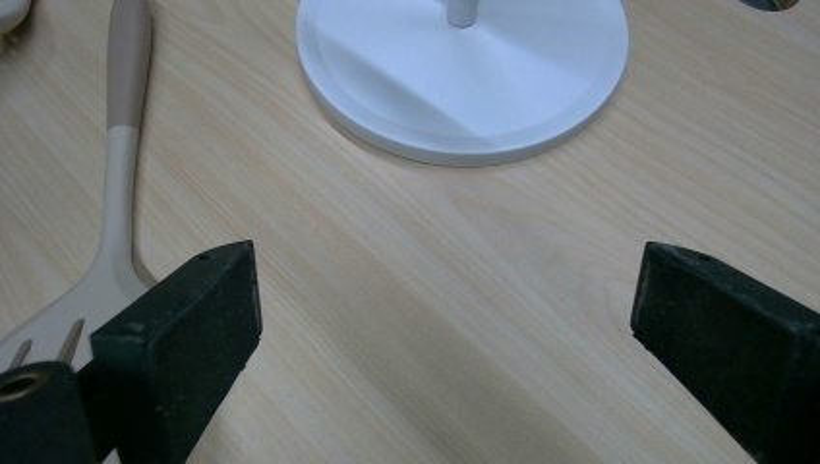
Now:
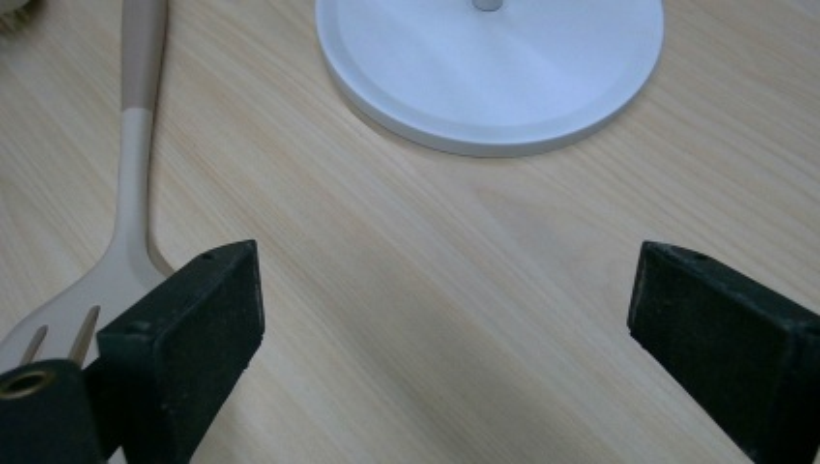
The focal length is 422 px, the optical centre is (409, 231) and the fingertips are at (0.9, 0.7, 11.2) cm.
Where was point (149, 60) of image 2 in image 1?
[135, 80]
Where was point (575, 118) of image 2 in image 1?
[546, 128]
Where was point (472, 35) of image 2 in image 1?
[447, 50]
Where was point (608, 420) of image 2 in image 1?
[583, 418]
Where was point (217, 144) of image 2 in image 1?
[201, 159]
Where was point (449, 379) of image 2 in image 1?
[428, 382]
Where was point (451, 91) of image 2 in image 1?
[427, 104]
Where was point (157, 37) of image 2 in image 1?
[143, 58]
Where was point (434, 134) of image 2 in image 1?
[411, 145]
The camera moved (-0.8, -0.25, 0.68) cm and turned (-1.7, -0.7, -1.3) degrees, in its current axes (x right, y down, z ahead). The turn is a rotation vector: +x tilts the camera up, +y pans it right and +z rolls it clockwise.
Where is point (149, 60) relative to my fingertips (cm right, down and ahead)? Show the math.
In image 1: (135, 80)
Lens distortion: small
Corrected for the turn = (135, 80) rotated by (1.7, 0.7, 1.3) degrees = (143, 61)
Disparity in x = 143 − 149 = -6 px, too small to triangulate
Depth ≈ 24.2 cm
Right of the camera = (x − centre x) × depth ÷ focal length = (149 − 409) × 24.2 ÷ 422 = -14.9 cm
Down from the camera = (y − centre y) × depth ÷ focal length = (60 − 231) × 24.2 ÷ 422 = -9.8 cm
From the fingertips = (right, down, depth) − fingertips = (-14.9, -9.8, 24.2) − (0.9, 0.7, 11.2) = (-15.8, -10.5, 13.0) cm
If I closed now, would that point be between the fingertips? no
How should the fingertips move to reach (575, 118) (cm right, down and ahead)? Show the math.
In image 1: (546, 128)
Lens distortion: small
Corrected for the turn = (546, 128) rotated by (1.7, 0.7, 1.3) degrees = (555, 117)
Disparity in x = 555 − 575 = -20 px
Pixels from centre = 555 − 409 = 146 px
Depth = (focal length × move right − pixels from centre × move ahead) ÷ disparity = (422 × (-0.8) − 146 × 0.68) ÷ (-20) = (-337.6 − 99.28) ÷ (-20) = -436.88 ÷ (-20) = 21.8 cm
Right of the camera = (x − centre x) × depth ÷ focal length = (575 − 409) × 21.8 ÷ 422 = 8.6 cm
Down from the camera = (y − centre y) × depth ÷ focal length = (118 − 231) × 21.8 ÷ 422 = -5.8 cm
From the fingertips = (right, down, depth) − fingertips = (8.6, -5.8, 21.8) − (0.9, 0.7, 11.2) = (7.7, -6.5, 10.6) cm
If I closed now, would that point be between the fingertips? no
